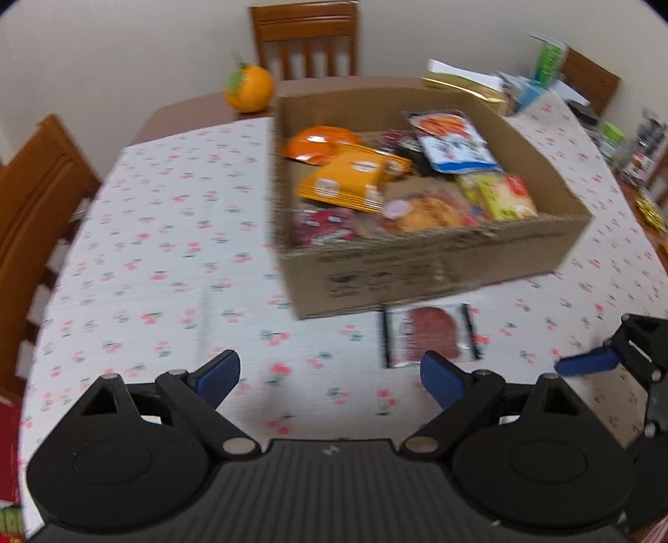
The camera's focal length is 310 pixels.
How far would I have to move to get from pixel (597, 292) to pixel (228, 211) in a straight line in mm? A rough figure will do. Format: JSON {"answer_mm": 397}
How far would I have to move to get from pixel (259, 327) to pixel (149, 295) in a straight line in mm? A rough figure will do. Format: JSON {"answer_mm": 113}
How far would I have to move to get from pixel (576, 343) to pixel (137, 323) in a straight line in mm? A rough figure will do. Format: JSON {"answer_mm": 386}
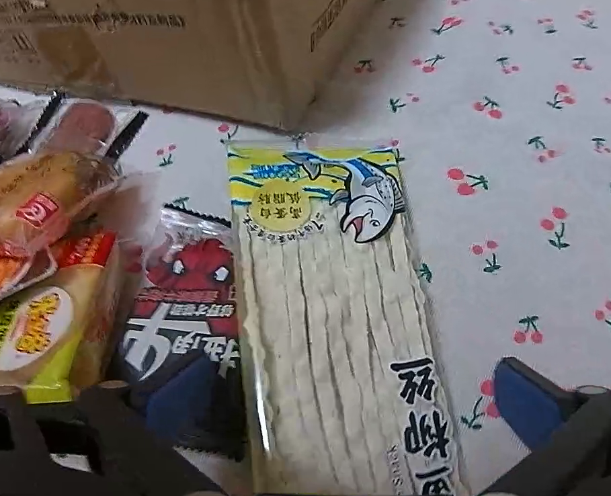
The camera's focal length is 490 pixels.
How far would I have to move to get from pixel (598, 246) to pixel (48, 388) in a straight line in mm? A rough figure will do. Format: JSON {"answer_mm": 202}
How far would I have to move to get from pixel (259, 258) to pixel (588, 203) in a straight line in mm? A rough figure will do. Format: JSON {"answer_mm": 135}
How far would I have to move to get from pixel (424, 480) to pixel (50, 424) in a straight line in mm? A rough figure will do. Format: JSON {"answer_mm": 110}
